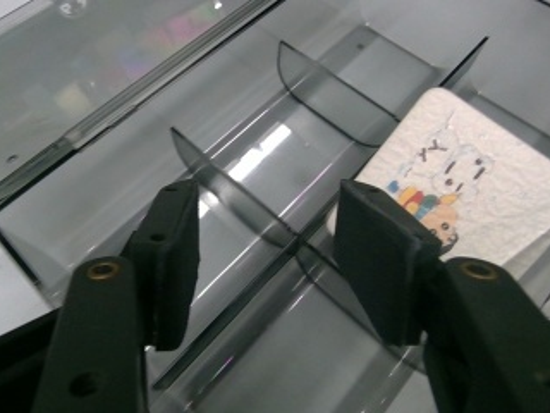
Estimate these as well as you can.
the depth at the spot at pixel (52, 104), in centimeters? It's roughly 16.1 centimeters from the lens.
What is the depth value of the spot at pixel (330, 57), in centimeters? It's about 18.3 centimeters away.
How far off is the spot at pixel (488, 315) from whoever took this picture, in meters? Roughly 0.059 meters from the viewpoint.
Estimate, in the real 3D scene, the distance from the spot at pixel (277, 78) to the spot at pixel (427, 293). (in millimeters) That's roughly 130 millimeters.
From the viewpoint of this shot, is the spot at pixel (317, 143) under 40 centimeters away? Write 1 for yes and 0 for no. 1
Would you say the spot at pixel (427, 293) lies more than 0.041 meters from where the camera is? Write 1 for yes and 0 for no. 1
